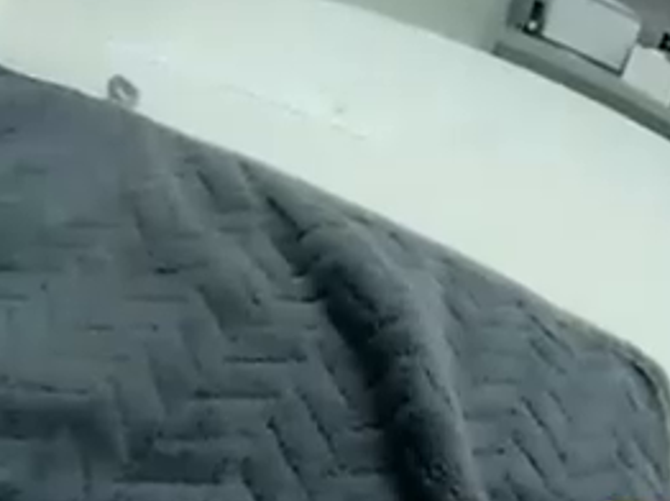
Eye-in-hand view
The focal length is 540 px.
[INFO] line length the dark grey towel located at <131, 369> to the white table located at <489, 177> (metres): 0.300
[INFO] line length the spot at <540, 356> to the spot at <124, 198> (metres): 0.197
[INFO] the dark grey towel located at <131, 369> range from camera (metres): 0.159
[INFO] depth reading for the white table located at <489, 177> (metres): 0.384
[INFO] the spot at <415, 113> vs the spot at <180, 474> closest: spot at <180, 474>
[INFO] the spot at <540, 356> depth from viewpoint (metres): 0.215
